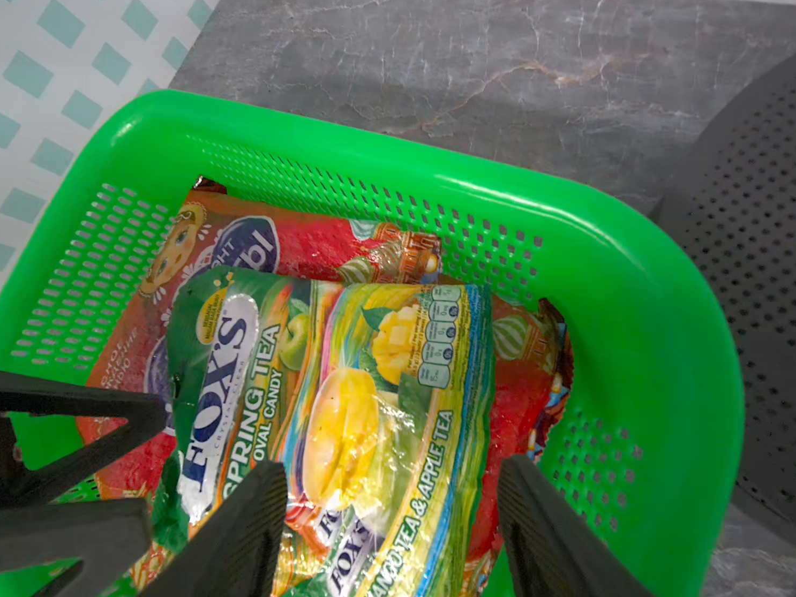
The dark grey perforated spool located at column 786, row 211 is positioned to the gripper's right.
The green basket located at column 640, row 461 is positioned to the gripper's right.
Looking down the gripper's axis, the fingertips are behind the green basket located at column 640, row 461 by 1.8 cm.
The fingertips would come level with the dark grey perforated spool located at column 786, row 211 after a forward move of 6.8 cm.
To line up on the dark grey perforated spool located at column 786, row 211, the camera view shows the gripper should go up.
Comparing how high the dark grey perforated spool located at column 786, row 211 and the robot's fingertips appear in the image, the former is higher.
